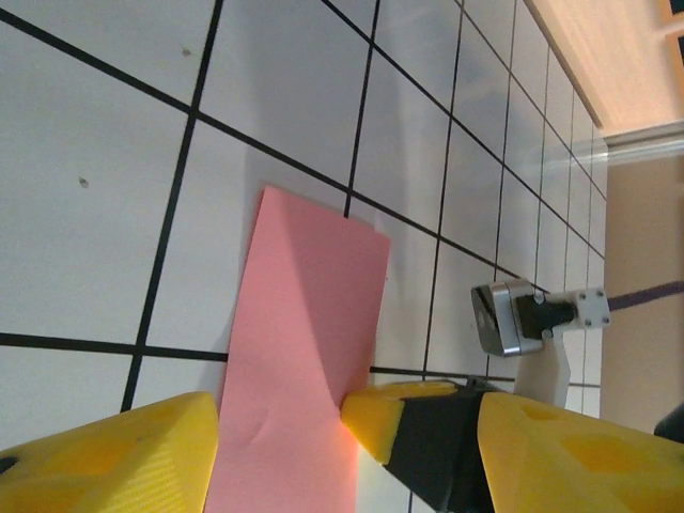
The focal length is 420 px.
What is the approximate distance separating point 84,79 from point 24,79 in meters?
0.018

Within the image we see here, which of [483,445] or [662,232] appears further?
[662,232]

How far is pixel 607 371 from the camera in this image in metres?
0.691

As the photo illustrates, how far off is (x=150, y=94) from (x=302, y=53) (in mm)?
91

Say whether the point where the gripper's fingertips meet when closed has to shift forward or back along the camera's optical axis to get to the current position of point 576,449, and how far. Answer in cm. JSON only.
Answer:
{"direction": "back", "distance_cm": 2.0}

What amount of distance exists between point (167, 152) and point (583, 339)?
59.7 cm

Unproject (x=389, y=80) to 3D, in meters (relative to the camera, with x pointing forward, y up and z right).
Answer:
(0.278, 0.118, 0.033)

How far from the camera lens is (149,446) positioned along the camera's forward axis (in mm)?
68

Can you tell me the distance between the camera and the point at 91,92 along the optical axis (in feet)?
0.495

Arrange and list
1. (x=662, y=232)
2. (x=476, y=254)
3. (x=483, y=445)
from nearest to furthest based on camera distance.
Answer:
(x=483, y=445), (x=476, y=254), (x=662, y=232)

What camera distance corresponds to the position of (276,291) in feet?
0.681

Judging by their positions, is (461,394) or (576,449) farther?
(461,394)

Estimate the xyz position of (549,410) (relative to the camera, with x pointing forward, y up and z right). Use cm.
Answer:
(7.9, -2.9, 4.0)

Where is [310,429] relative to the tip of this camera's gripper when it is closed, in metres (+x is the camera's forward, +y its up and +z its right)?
(0.128, -0.055, -0.017)

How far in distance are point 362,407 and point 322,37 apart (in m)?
0.205

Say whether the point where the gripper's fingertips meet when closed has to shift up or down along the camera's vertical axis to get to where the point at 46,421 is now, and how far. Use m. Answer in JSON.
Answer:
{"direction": "down", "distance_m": 0.020}

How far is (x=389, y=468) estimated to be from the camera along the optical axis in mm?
210

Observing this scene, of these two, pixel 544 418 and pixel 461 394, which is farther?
pixel 461 394

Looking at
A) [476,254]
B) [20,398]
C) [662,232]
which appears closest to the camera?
[20,398]

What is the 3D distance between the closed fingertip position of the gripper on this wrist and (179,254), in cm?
11.0

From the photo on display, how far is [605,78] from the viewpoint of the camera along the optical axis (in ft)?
1.982

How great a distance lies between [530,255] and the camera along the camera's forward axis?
0.449 metres

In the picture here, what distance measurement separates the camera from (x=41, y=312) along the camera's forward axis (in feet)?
0.455

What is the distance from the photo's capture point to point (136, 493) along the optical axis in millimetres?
59

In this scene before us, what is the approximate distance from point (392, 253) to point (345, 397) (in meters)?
0.094

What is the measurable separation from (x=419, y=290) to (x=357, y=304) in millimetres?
64

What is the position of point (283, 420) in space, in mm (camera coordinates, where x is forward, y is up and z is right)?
(209, -80, -28)
